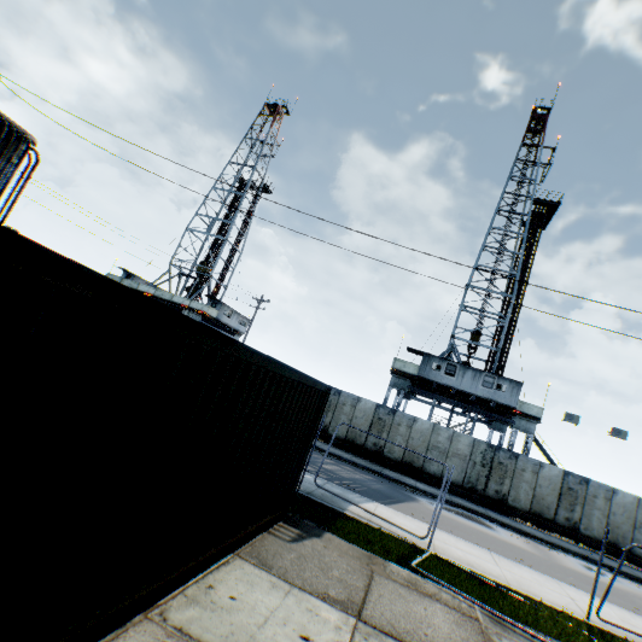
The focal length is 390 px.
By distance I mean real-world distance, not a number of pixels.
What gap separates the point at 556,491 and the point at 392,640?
20.2m

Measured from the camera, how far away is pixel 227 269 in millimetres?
49409

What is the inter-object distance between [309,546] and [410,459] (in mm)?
16915

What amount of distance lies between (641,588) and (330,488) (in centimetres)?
1441

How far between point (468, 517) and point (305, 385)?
14.8 metres

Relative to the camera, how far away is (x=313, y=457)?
18.6m

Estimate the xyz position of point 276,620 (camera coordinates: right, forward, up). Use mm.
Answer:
(-526, 4815, -3728)

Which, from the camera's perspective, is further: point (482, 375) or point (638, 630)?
point (482, 375)

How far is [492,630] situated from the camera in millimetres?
6509

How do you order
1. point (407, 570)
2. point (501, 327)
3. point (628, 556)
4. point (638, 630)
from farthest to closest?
point (501, 327), point (628, 556), point (638, 630), point (407, 570)

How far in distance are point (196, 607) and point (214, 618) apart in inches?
10.1

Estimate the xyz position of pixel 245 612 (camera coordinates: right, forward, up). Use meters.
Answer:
(-0.90, 4.78, -3.58)

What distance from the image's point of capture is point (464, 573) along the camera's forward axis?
8.54 m

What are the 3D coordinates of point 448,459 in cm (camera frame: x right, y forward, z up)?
(758, 2235, -823)

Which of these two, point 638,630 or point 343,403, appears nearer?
point 638,630

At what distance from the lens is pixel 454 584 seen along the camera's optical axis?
827 centimetres

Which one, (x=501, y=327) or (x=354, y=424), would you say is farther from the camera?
(x=501, y=327)

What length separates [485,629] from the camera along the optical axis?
254 inches

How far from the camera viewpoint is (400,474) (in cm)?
2193

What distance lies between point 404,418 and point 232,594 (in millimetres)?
19759

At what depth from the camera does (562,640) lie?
7.10 metres

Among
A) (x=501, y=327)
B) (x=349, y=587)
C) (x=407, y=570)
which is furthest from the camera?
(x=501, y=327)

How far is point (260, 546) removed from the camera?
672 centimetres
